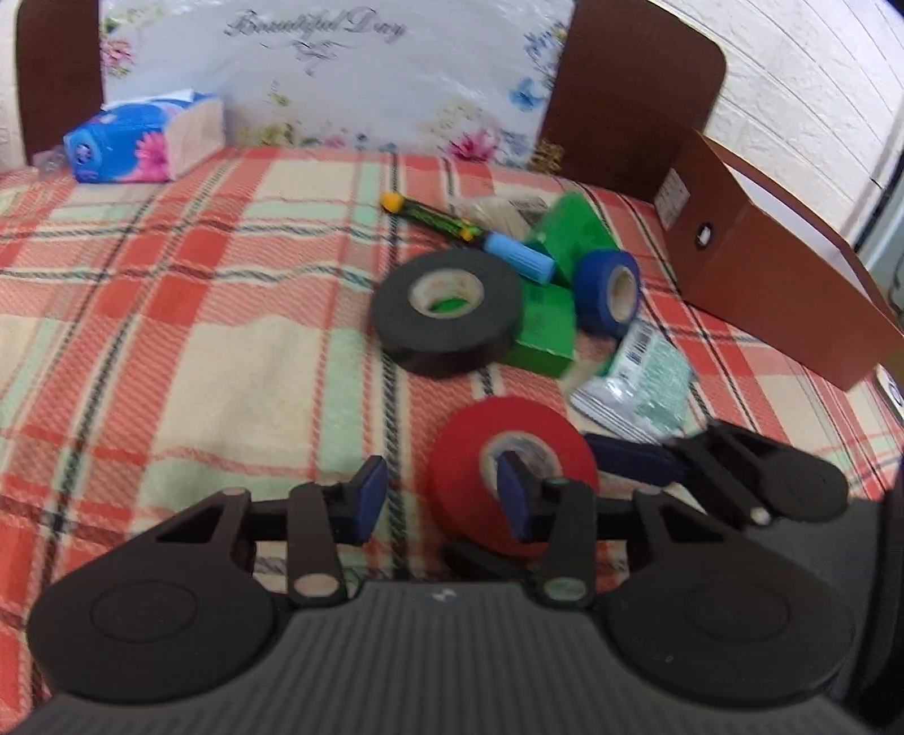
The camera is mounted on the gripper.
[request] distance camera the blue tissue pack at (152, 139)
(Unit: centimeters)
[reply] Approximately 24.8 cm.
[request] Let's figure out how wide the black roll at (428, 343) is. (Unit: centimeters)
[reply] About 7.4 cm, judging by the image.
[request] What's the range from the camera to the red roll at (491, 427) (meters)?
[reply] I'd say 0.158 m.
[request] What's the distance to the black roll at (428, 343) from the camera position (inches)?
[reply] About 7.6 in from the camera.
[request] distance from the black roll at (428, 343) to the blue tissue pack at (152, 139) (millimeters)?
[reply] 297 mm
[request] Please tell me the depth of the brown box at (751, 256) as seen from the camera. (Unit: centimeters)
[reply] About 25.7 cm from the camera.
